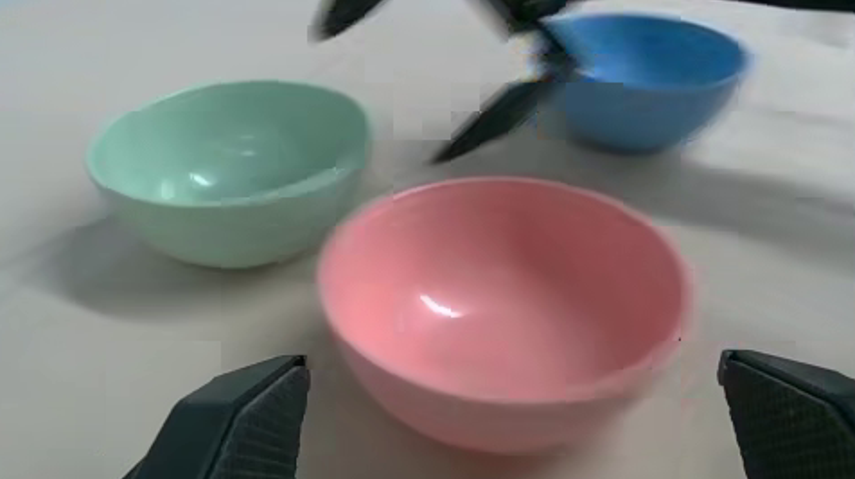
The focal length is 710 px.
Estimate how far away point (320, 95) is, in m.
0.375
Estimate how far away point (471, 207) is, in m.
0.299
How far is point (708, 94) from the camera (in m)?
0.385
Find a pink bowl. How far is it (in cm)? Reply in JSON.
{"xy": [496, 304], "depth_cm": 29.8}
